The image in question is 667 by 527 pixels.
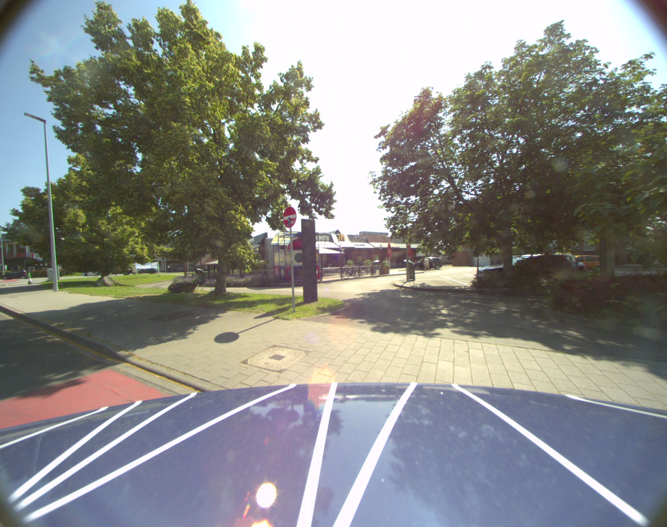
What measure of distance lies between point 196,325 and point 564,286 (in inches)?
354

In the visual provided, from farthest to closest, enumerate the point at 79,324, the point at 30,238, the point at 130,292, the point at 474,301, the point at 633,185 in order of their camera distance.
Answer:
1. the point at 30,238
2. the point at 130,292
3. the point at 474,301
4. the point at 79,324
5. the point at 633,185

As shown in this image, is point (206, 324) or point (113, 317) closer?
point (206, 324)

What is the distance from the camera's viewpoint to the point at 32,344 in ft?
17.5

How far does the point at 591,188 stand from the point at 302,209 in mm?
8873

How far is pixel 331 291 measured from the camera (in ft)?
44.5

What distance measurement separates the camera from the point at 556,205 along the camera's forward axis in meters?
8.38

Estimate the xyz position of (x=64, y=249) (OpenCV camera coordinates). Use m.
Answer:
(-21.67, -1.33, 18.80)

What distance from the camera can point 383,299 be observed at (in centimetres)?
1000

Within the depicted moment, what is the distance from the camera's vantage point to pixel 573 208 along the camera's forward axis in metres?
8.02

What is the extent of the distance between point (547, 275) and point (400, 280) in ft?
29.3

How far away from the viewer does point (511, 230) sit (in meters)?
11.1

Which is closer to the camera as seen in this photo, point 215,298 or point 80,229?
point 215,298

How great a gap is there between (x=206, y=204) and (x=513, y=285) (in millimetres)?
12603

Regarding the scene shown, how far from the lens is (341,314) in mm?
6819

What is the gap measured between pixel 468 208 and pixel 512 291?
447 cm

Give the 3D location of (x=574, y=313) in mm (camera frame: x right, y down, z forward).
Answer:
(5445, 1079, 5325)

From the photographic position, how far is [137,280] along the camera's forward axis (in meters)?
27.4

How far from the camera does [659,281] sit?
614 centimetres

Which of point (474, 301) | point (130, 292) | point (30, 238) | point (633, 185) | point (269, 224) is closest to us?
point (633, 185)

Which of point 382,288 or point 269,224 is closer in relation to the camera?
point 269,224

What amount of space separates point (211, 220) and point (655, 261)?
9.69 meters

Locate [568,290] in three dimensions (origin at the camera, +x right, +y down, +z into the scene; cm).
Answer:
(538, 56, 540)
